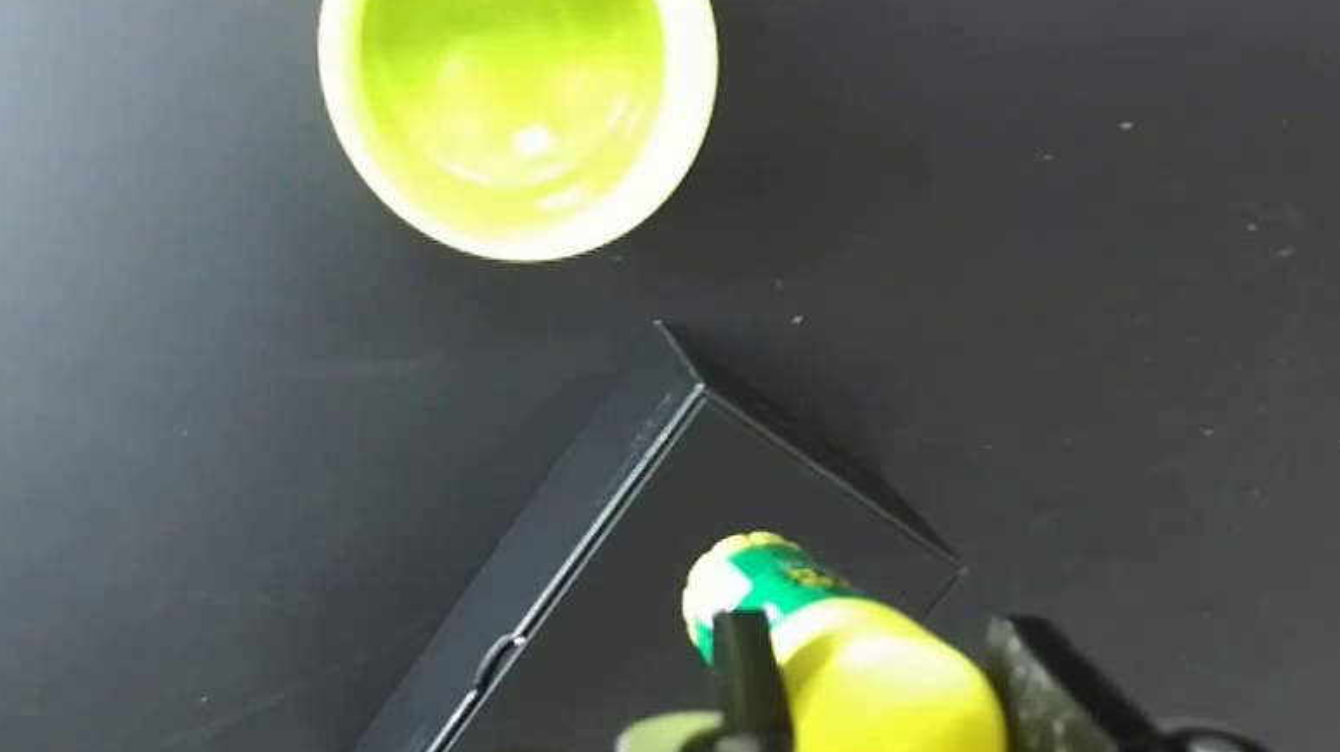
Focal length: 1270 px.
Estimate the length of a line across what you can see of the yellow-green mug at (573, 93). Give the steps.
Physical size ≈ 8.8 cm
Opposite edges: (325, 93), (715, 93)
Size in the image = 715 - 325 = 390 px
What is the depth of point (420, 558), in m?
0.423
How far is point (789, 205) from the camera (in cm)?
39.7
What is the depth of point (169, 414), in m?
0.392
